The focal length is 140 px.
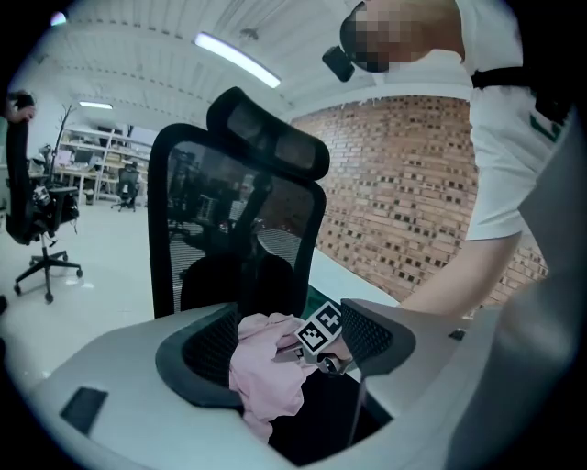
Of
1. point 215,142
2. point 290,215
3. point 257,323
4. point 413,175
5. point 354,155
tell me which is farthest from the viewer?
point 354,155

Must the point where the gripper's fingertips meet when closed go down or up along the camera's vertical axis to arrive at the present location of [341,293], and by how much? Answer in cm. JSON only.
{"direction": "down", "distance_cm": 45.6}

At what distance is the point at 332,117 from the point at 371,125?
58.7 centimetres

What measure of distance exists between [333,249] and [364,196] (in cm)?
58.1

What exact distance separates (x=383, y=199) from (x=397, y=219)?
0.210m

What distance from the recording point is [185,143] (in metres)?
0.217

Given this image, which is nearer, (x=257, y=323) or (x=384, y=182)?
(x=257, y=323)

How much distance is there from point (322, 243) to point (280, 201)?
3.582 ft

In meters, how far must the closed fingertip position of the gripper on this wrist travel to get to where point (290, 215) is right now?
0.337

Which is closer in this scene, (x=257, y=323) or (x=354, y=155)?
(x=257, y=323)

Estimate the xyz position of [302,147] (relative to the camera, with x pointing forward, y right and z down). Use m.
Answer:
(0.368, 0.033, -0.254)

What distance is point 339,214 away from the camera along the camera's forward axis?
1311 mm

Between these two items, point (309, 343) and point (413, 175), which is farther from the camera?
point (413, 175)

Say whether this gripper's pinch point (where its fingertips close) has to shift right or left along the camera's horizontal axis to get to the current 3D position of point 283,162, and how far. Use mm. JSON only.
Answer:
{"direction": "left", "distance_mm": 29}

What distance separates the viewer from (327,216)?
4.598 feet

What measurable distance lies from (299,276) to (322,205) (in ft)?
0.856

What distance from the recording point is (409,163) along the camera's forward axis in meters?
0.880

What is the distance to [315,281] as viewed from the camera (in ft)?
4.051

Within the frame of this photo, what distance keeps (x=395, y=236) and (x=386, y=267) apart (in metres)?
0.264

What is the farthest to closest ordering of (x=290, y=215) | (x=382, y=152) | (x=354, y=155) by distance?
(x=354, y=155) > (x=382, y=152) > (x=290, y=215)

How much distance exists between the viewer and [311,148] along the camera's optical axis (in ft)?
1.231

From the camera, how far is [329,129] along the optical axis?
4.780 ft

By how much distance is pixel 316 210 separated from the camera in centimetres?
47.3

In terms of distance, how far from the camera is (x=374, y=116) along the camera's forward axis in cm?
107.1

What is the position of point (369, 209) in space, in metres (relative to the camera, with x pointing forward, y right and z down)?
(1.119, 0.694, -0.206)

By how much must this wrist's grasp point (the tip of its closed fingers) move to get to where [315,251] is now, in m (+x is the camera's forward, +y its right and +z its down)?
(1.310, 0.252, 0.138)

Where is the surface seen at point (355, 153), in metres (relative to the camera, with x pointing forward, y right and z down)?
(1.231, 0.664, -0.819)
